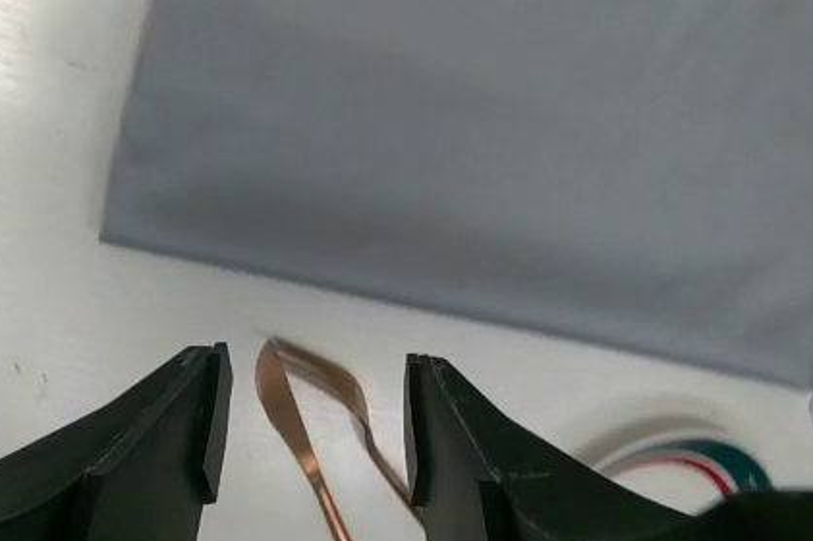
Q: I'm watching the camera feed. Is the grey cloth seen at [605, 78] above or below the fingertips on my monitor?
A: above
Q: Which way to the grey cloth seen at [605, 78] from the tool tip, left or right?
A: right
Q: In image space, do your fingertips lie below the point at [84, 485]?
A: no
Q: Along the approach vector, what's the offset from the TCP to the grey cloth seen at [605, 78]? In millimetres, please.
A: roughly 221 mm
